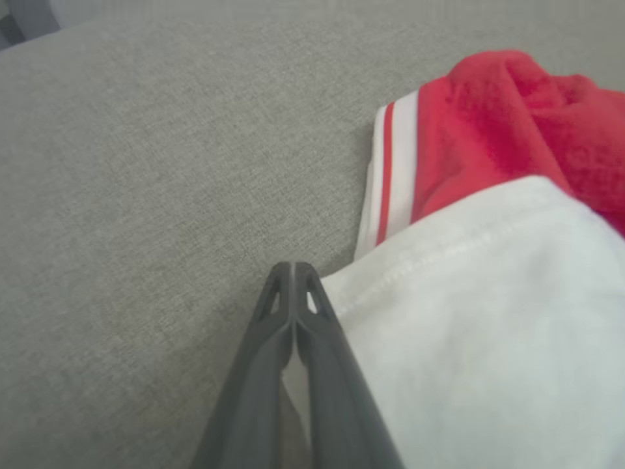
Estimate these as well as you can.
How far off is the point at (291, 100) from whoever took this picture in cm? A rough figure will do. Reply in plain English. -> The point at (291, 100) sits about 16 centimeters away.
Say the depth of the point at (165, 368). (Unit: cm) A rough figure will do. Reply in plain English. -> The depth is 10 centimeters.
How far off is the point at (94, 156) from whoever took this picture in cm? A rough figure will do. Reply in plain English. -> Close to 12 centimeters.
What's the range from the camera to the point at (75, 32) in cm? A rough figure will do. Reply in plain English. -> Looks like 15 centimeters.
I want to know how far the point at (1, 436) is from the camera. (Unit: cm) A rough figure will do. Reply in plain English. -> The camera is 8 centimeters from the point at (1, 436).
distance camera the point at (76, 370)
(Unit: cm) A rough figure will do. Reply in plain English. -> Somewhere near 9 centimeters.
